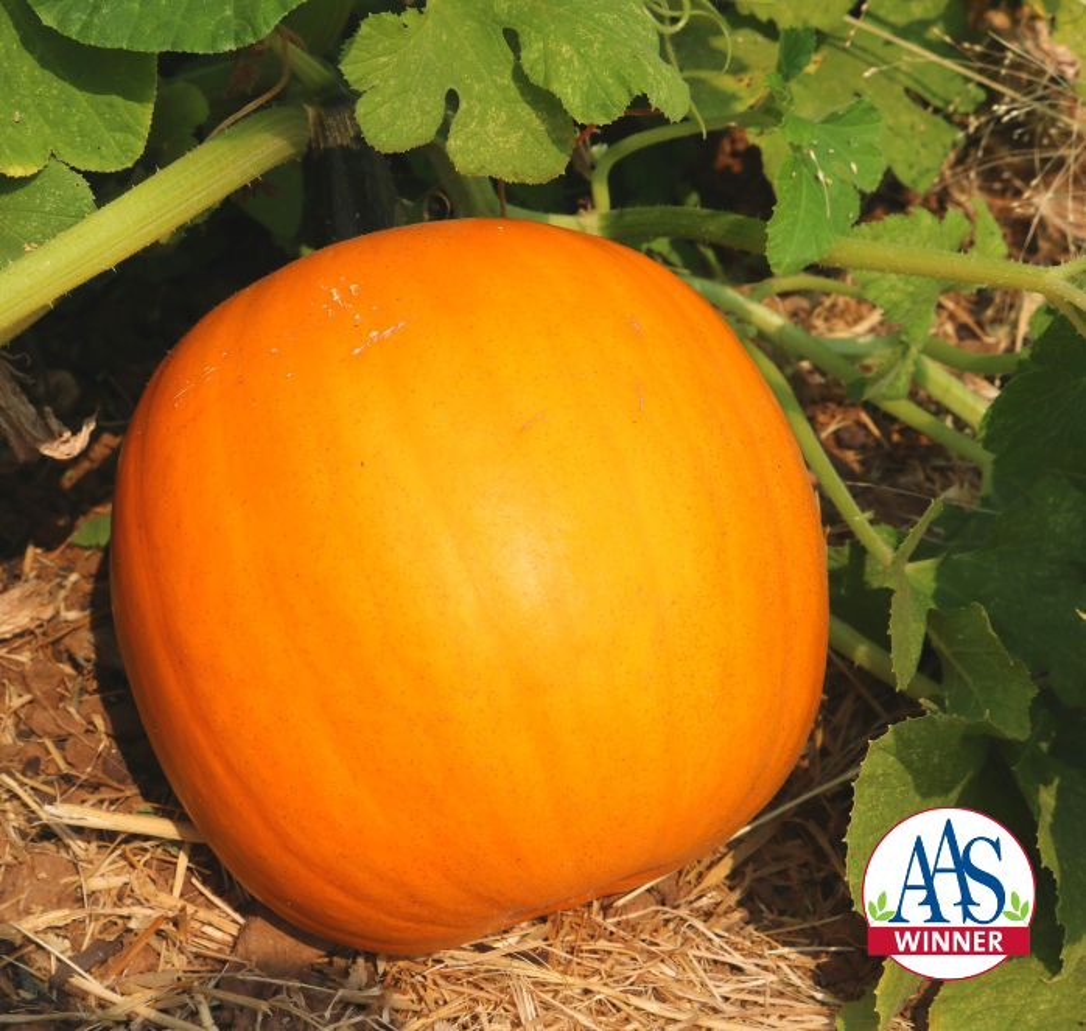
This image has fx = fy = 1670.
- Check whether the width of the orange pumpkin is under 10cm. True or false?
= False.
